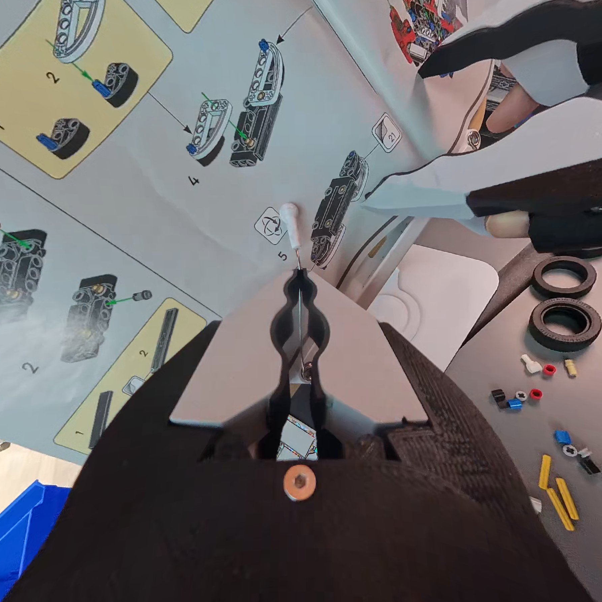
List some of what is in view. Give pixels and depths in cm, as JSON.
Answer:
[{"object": "open instruction booklet", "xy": [119, 202], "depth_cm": 11.5}, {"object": "blue bin", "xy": [14, 533], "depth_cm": 36.0}]

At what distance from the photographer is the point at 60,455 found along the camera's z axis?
0.409 feet

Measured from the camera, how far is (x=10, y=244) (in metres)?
0.104

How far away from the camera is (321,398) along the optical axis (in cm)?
7.1

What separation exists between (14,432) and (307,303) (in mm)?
138

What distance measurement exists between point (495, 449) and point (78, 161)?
0.166 metres

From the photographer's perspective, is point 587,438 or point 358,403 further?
point 587,438

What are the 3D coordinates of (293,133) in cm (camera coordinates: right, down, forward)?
(-0.4, -8.5, 13.6)

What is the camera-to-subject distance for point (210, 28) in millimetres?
113

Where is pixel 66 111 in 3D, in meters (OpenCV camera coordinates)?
(-0.091, -0.073, 0.104)

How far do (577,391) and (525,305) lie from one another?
8.3 cm

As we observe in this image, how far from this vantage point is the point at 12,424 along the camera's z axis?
0.116 meters

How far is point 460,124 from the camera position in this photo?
0.563 ft

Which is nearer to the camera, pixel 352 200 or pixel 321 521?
pixel 321 521

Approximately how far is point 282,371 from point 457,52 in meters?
0.176

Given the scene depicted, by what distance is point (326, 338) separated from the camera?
0.091 metres

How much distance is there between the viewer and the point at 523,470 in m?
0.210
